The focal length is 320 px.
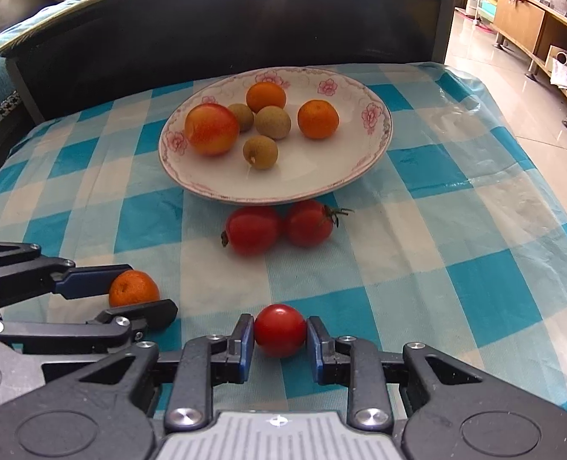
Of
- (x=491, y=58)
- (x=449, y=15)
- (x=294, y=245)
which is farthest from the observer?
(x=491, y=58)

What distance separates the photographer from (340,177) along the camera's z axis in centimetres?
20.6

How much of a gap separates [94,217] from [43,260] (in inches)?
3.65

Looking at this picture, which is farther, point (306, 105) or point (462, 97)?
point (462, 97)

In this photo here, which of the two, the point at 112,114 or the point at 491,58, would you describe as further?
the point at 491,58

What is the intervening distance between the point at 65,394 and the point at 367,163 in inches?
7.35

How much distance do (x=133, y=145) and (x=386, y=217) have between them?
0.777 feet

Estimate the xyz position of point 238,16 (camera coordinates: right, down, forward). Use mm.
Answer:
(-46, -233, 287)

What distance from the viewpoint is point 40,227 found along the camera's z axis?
22.1 centimetres

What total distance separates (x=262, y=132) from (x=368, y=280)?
0.140 metres

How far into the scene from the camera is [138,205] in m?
0.228

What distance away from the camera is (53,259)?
0.143 m

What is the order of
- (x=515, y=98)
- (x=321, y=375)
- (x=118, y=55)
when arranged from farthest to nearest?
(x=515, y=98) → (x=118, y=55) → (x=321, y=375)

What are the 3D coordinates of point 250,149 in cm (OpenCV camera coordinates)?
(-2.3, -5.6, 21.6)

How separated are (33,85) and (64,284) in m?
0.420

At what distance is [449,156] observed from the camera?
0.229 m

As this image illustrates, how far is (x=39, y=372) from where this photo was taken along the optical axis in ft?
0.258

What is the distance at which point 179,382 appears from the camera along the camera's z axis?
68 mm

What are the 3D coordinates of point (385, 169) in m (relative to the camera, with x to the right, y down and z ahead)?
(0.076, -0.046, 0.227)

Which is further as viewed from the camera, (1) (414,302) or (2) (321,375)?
(1) (414,302)

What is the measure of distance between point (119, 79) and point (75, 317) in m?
0.301

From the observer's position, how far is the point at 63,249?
20.6cm

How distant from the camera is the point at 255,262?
0.191 metres
